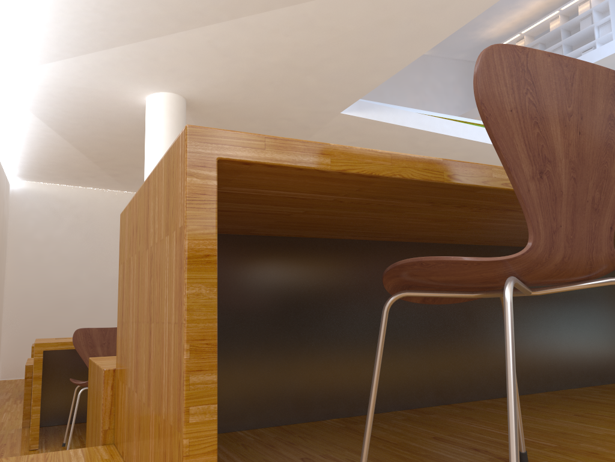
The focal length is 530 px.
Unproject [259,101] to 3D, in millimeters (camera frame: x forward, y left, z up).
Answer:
(6047, 549, 1463)

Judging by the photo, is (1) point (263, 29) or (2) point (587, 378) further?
(1) point (263, 29)

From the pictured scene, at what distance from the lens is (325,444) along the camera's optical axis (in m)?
1.31

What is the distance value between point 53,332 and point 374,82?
6.63 metres

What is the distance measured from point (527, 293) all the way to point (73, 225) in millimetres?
9401

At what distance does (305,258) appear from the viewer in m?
1.67

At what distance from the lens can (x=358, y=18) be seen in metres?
4.62

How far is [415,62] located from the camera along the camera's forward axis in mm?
13194

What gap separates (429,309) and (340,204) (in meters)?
0.82

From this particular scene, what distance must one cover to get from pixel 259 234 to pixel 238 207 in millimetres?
423

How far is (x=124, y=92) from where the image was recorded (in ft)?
18.4

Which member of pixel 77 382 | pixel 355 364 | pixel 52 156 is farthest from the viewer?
pixel 52 156

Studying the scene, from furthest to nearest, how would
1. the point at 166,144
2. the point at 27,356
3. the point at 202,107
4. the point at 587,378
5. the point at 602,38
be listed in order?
the point at 602,38 → the point at 27,356 → the point at 202,107 → the point at 166,144 → the point at 587,378

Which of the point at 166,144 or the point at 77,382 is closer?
the point at 77,382

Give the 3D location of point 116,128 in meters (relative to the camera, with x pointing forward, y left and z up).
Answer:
(6.59, 2.37, 1.27)

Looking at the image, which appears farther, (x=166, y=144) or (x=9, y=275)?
(x=9, y=275)

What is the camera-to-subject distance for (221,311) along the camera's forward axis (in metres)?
1.52

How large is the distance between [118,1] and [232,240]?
3324 mm

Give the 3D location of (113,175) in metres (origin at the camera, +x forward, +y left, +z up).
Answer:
(8.58, 3.12, 0.89)

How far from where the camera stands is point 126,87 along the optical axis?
18.1 feet

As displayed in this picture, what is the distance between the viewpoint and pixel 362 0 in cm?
437

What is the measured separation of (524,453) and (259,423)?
28.5 inches

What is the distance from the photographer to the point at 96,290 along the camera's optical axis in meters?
9.18
